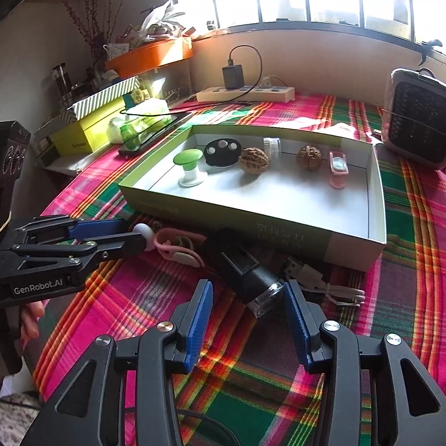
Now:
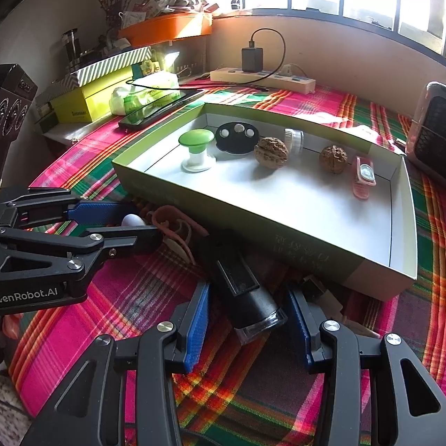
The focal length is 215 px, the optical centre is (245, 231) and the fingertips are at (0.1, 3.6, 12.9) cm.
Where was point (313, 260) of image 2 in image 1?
[293, 241]
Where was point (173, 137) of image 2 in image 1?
[168, 159]
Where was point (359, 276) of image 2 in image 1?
[336, 249]
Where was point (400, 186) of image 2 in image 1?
[372, 171]
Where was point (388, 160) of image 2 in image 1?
[360, 150]
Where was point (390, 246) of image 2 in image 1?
[368, 224]
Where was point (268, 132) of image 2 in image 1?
[249, 143]
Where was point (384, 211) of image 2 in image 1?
[361, 196]
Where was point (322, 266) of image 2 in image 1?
[301, 245]
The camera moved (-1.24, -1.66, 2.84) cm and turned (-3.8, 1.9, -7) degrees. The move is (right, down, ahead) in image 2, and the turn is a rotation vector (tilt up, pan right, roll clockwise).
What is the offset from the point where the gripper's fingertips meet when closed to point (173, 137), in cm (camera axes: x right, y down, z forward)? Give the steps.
In image 1: (168, 159)
Lens distortion: too large to triangulate
Estimated depth ≈ 21.3 cm
Right of the camera ≈ -8.0 cm
Down from the camera ≈ -10.4 cm
From the fingertips = (right, down, depth) - fingertips = (-8.0, -10.4, 21.3) - (0.1, 3.6, 12.9) = (-8.1, -14.0, 8.4) cm
Between the fingers? no
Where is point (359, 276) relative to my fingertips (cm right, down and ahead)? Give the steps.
In image 1: (336, 249)
Lens distortion: too large to triangulate
Estimated depth ≈ 11.2 cm
Right of the camera ≈ 6.7 cm
Down from the camera ≈ 2.6 cm
From the fingertips = (right, down, depth) - fingertips = (6.7, 2.6, 11.2) - (0.1, 3.6, 12.9) = (6.6, -1.0, -1.7) cm
Between the fingers? no
